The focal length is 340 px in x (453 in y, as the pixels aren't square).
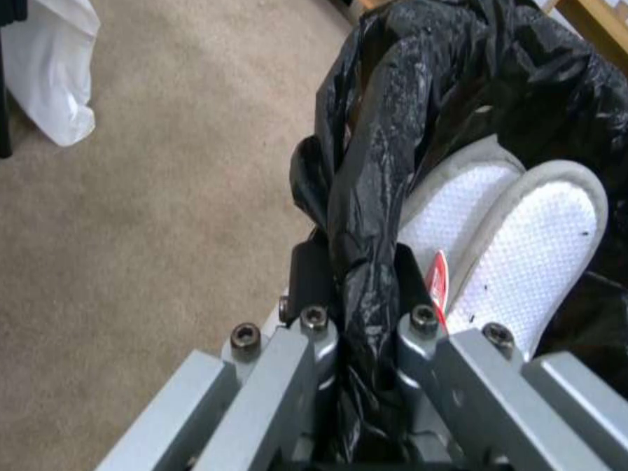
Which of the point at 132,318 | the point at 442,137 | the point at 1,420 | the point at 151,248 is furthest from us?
the point at 151,248

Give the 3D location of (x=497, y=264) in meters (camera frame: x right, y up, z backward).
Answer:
(0.104, -0.012, -0.192)

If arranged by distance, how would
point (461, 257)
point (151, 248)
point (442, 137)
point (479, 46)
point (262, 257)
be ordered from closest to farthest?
point (479, 46), point (442, 137), point (461, 257), point (151, 248), point (262, 257)

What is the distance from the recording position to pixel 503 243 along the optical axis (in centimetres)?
18.8

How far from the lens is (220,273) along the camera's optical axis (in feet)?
2.163

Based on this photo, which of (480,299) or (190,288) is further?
(190,288)

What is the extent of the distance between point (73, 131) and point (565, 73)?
725 mm

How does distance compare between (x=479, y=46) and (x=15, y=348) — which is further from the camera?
(x=15, y=348)

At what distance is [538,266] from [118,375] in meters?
0.526

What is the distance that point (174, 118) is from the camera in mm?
790

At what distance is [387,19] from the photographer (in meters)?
0.127

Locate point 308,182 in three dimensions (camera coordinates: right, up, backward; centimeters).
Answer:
(-0.2, 1.5, -12.8)

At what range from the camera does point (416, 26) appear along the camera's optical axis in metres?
0.124

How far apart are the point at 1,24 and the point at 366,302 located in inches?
22.94

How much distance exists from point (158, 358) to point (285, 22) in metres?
1.134

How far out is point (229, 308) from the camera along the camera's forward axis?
2.082ft

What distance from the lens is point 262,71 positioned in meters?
1.089

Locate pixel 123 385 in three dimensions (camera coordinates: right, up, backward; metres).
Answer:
(-0.275, -0.163, -0.488)

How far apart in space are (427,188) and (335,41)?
4.832 ft

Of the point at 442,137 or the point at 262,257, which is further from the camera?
the point at 262,257

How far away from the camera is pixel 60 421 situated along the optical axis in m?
0.434

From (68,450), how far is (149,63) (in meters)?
0.669

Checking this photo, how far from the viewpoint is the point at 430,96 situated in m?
0.123
